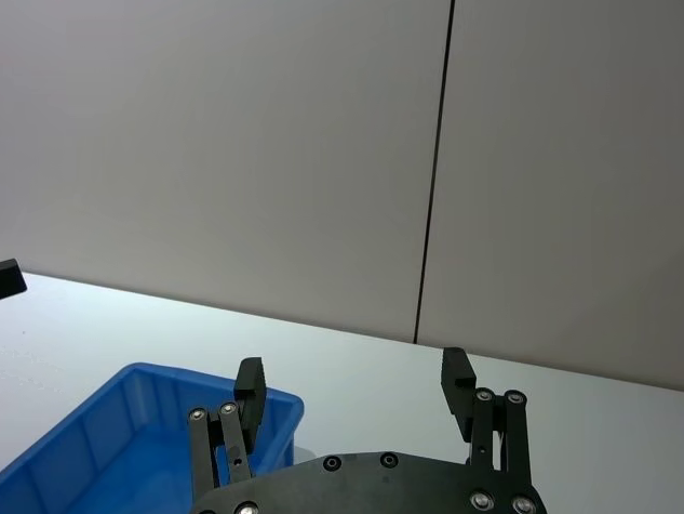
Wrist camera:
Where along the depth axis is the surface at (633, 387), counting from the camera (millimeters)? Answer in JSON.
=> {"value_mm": 487}
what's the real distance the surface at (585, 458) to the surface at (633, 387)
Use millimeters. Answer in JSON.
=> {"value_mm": 148}
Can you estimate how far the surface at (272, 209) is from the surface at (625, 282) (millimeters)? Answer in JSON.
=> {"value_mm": 425}
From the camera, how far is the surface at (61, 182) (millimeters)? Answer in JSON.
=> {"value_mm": 642}
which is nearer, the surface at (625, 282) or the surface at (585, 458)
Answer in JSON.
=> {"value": "surface at (585, 458)"}
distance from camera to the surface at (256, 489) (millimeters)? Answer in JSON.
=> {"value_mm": 106}
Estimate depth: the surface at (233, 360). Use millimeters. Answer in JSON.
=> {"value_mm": 521}
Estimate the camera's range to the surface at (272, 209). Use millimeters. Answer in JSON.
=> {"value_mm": 563}
